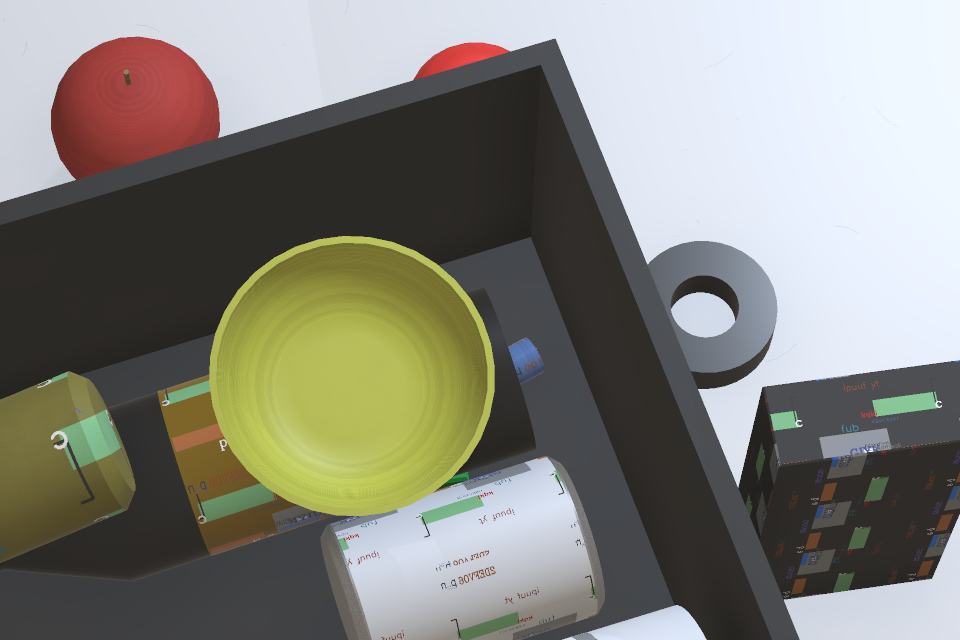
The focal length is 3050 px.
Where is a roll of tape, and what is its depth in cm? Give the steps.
Pixel: (732, 287)
Edges: (696, 241), (749, 373)
Apparent size = √((749 − 696)² + (373 − 241)²) = 142 px
Actual size ≈ 6.8 cm
Distance from the camera = focal length × actual size / apparent size = 3050 × 6.8 / 142 = 146.1 cm
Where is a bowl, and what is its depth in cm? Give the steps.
Pixel: (352, 376)
Edges: (209, 376), (494, 376)
Apparent size = 494 − 209 = 285 px
Actual size ≈ 11.9 cm
Distance from the camera = focal length × actual size / apparent size = 3050 × 11.9 / 285 = 127.4 cm
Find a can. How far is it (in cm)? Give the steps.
Pixel: (469, 561)
Edges: (338, 609), (590, 529)
Apparent size = √((590 − 338)² + (609 − 529)²) = 264 px
Actual size ≈ 11.7 cm
Distance from the camera = focal length × actual size / apparent size = 3050 × 11.7 / 264 = 135.2 cm
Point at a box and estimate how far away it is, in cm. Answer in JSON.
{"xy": [855, 477], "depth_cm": 125.3}
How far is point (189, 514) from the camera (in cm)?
130.5
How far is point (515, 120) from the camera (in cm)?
134.3
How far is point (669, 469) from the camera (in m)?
1.296
